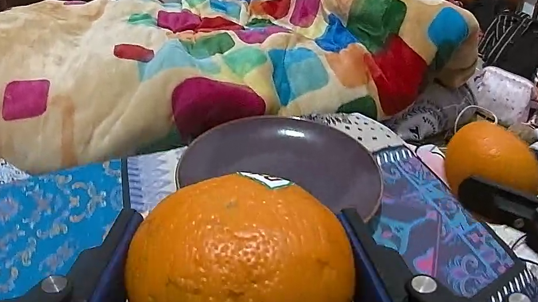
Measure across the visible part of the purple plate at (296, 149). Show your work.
True span ~ 19.8 cm
Opposite edges: (189, 145), (381, 177)
Span in the image = sqrt((381 - 189)**2 + (177 - 145)**2) = 195 px
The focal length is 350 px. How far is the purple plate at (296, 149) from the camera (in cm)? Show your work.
Distance = focal length * true span / span in the image = 350 * 19.8 / 195 = 35.5 cm
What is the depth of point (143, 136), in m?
0.517
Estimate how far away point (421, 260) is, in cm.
25.7
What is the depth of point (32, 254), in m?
0.252
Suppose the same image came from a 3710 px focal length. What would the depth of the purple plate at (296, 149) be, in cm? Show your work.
Distance = focal length * true span / span in the image = 3710 * 19.8 / 195 = 376.7 cm
